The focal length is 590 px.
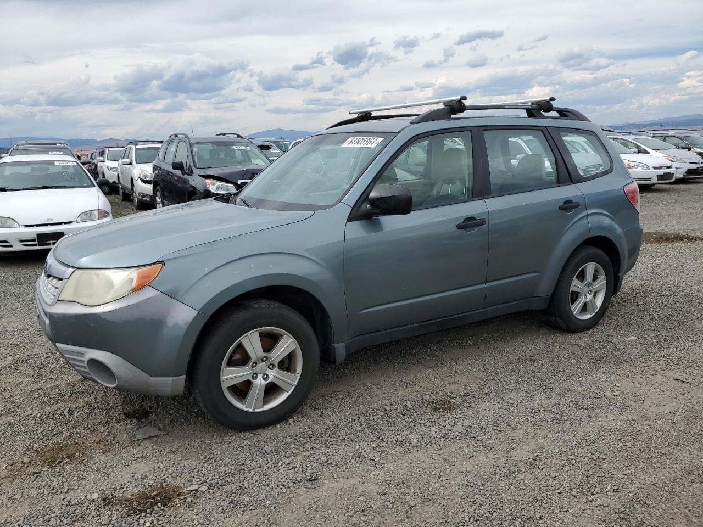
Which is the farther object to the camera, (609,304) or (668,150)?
(668,150)

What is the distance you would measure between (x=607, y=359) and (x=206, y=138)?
842 centimetres

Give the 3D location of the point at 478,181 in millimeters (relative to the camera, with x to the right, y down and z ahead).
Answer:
(913, -592, 4277)

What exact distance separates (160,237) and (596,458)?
268 centimetres

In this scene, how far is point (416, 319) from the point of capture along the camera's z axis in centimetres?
404

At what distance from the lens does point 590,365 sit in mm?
4363

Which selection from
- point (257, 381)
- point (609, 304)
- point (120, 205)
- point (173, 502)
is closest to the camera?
point (173, 502)

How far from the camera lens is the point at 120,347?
3125 mm

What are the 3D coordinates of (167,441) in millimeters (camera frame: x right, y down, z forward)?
(-1055, 1024, 3404)

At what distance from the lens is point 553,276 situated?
4664 mm

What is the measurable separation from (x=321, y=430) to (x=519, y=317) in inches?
105

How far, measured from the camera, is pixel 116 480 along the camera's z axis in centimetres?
302

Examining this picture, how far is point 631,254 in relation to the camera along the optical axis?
5.16 meters

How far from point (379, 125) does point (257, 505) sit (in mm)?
2751

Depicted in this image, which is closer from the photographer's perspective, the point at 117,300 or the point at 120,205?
the point at 117,300

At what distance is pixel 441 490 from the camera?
289 cm

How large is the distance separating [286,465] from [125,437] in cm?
102

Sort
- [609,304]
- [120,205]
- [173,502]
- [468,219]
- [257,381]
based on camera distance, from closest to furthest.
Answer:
[173,502] < [257,381] < [468,219] < [609,304] < [120,205]

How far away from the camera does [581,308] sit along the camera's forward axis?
16.4ft

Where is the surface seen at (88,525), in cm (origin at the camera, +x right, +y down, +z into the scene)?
(-119, 118, 267)

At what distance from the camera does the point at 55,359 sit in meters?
4.66

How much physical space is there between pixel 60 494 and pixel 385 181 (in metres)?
2.54
